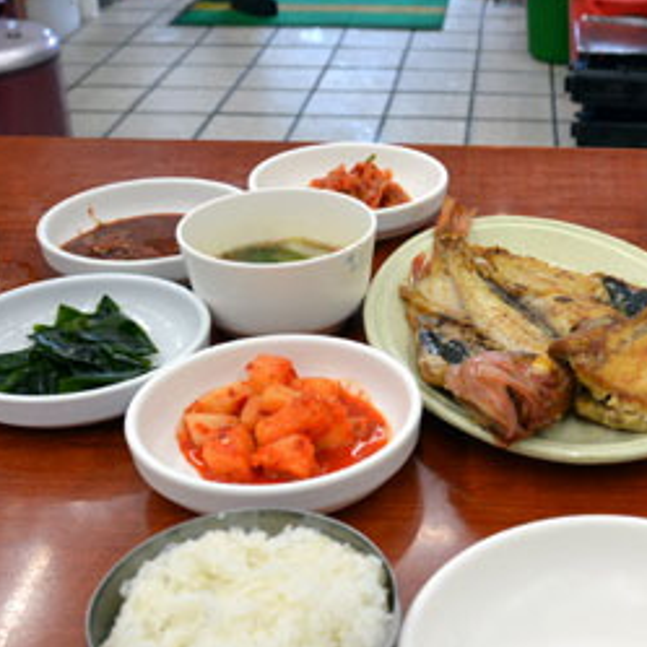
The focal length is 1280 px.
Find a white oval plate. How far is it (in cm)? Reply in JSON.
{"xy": [565, 255], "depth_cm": 71.0}
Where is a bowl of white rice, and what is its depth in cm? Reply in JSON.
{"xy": [242, 637], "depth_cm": 42.5}
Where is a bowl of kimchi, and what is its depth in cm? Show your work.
Pixel: (274, 424)
Edge pixels: (128, 437), (419, 411)
Apparent span = sqrt((419 - 128)**2 + (437 - 411)**2) = 292 px
True span ~ 12.4 cm
Distance from the camera = focal length * true span / apparent span = 1280 * 12.4 / 292 = 54.4 cm
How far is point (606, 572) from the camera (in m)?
0.490
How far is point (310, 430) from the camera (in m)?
0.534
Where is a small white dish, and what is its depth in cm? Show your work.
Pixel: (229, 370)
Edge pixels: (128, 440), (419, 406)
Apparent span = sqrt((419 - 128)**2 + (440 - 406)**2) = 293 px
True span ~ 12.7 cm
Distance from the camera = focal length * true span / apparent span = 1280 * 12.7 / 293 = 55.5 cm
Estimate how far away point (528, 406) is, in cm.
54.9
